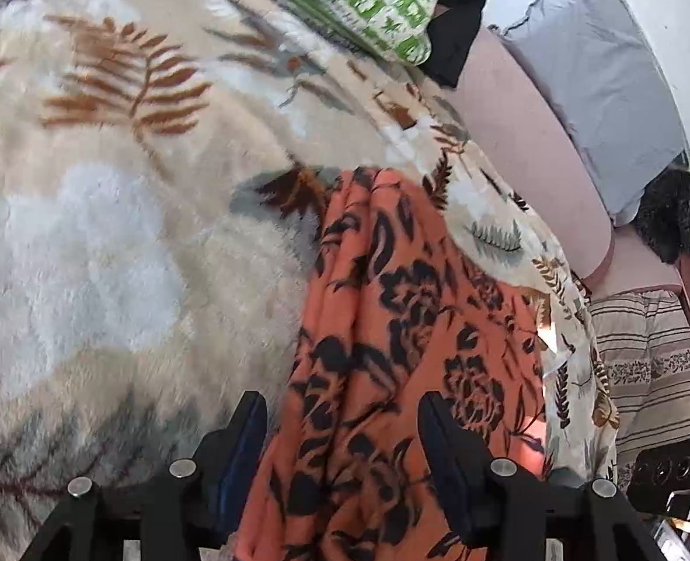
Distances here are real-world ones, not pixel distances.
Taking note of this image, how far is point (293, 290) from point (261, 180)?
0.075 meters

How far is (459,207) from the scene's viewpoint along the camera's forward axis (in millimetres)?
450

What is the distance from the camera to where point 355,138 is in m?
0.332

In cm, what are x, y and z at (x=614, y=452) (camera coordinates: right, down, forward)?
(60.7, 36.7, 55.8)

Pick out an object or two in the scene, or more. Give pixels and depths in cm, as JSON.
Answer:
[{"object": "pink seat", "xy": [534, 152], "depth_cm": 61.8}, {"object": "grey cushion", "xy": [598, 82], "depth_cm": 57.3}, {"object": "fleecy leaf-patterned blanket", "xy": [67, 233], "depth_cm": 11.1}]

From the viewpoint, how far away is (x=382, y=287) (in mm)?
166

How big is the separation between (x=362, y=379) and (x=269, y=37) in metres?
0.343

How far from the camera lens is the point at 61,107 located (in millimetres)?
128

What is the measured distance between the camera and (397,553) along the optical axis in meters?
0.108

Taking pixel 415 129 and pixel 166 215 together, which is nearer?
pixel 166 215

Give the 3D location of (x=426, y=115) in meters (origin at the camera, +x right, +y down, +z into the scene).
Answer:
(0.126, -0.257, 0.505)

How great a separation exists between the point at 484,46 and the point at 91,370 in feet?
2.355

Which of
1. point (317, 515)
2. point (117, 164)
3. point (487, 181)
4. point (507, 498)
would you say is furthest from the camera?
point (487, 181)

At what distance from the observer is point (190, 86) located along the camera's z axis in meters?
0.202

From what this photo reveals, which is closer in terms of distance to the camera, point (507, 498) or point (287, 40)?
point (507, 498)

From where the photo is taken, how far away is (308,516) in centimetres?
10.7

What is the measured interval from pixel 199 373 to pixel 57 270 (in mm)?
73

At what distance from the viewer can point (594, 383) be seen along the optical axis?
0.686 meters
